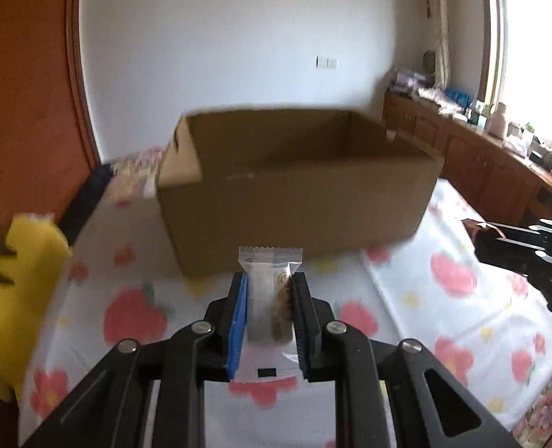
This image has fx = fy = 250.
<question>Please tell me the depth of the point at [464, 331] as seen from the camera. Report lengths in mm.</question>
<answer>192 mm</answer>
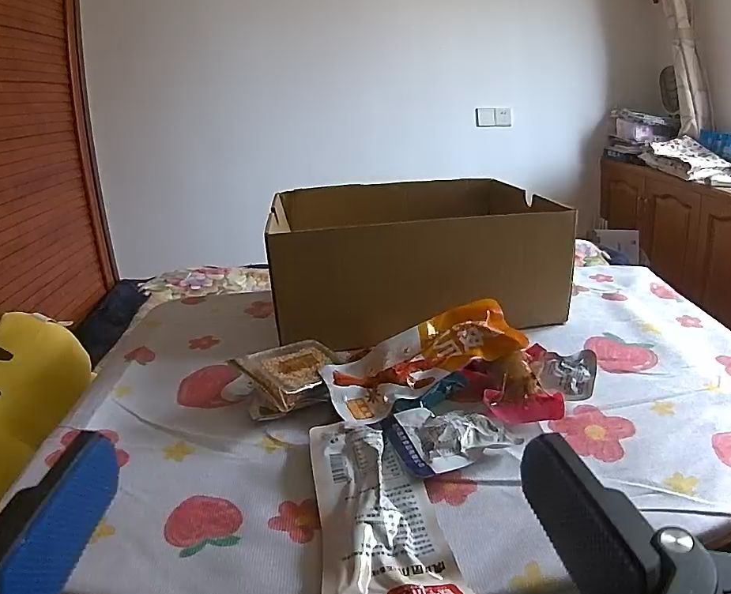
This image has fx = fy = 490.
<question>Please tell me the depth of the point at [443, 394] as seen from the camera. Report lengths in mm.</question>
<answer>362 mm</answer>
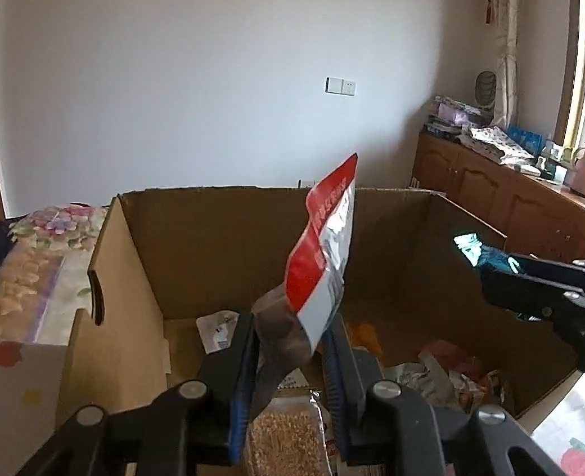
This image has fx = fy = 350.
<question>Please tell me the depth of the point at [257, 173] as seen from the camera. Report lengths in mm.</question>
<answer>1873 mm</answer>
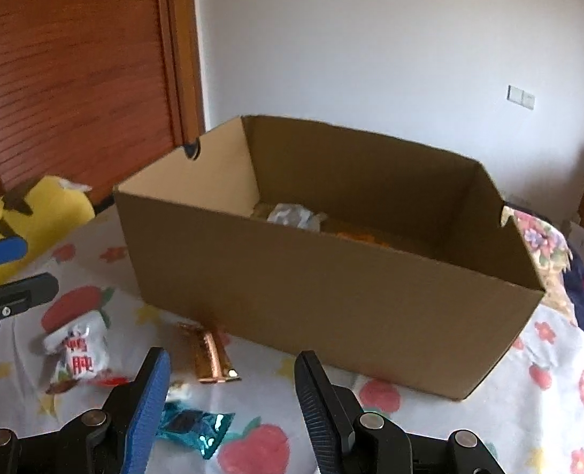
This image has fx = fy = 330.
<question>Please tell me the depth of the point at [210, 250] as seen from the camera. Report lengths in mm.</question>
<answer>212 mm</answer>
